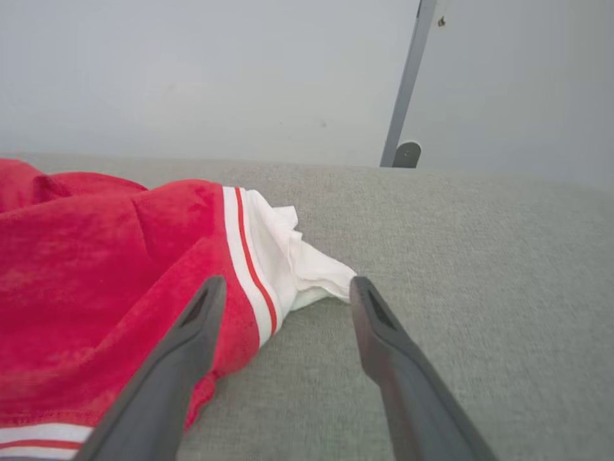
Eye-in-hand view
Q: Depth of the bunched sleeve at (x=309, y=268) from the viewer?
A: 19.2 centimetres, roughly.
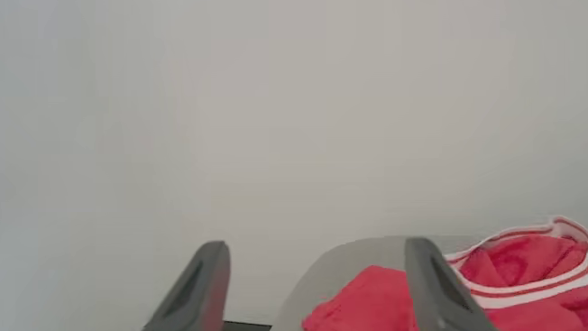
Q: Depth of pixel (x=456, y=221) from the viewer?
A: 64.9 centimetres, roughly.
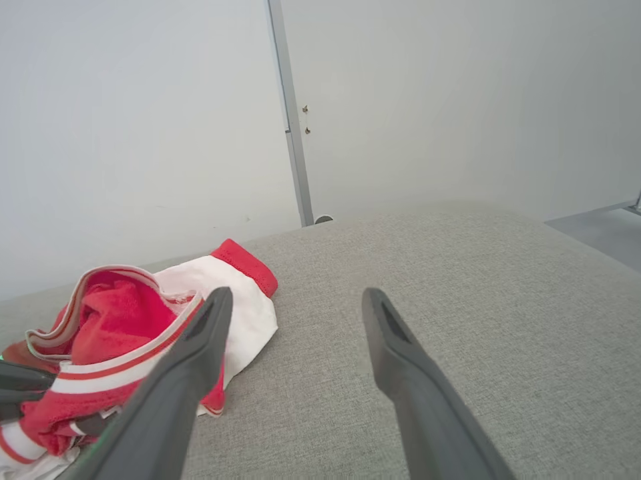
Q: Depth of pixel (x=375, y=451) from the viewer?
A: 18.5 centimetres, roughly.
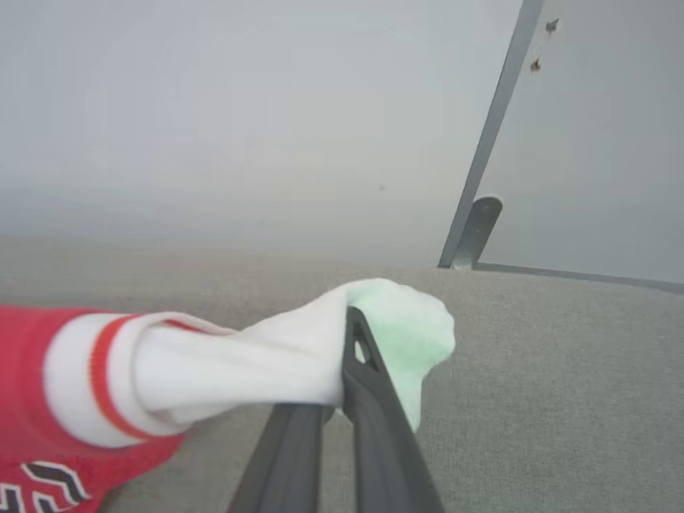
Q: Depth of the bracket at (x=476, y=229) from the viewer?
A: 55.5 centimetres, roughly.
